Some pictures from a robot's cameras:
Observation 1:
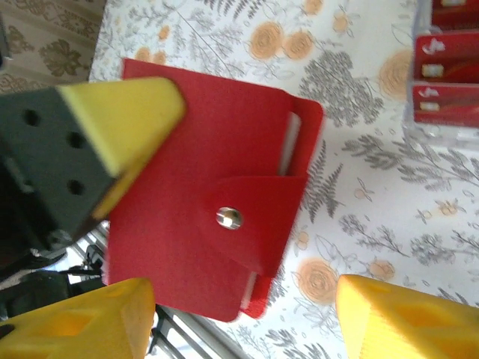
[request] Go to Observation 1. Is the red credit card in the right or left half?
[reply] right
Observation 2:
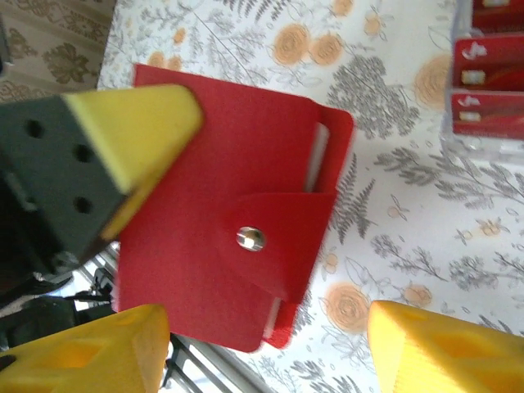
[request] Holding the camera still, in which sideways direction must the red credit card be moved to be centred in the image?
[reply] left
